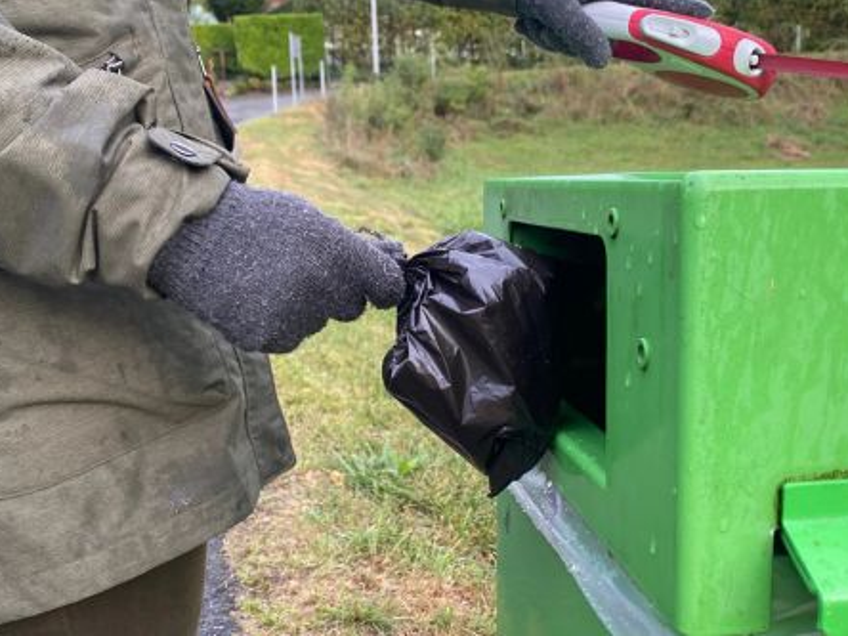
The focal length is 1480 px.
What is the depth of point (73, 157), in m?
0.80
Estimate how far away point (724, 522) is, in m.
0.78
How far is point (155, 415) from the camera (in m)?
0.92
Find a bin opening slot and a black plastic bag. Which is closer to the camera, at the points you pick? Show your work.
Bin opening slot: at (575, 314), depth ≈ 109.0 cm
Black plastic bag: at (478, 352), depth ≈ 91.4 cm
Compare the depths: 91.4 < 109.0
Answer: black plastic bag
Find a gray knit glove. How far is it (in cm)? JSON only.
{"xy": [275, 270], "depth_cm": 83.2}
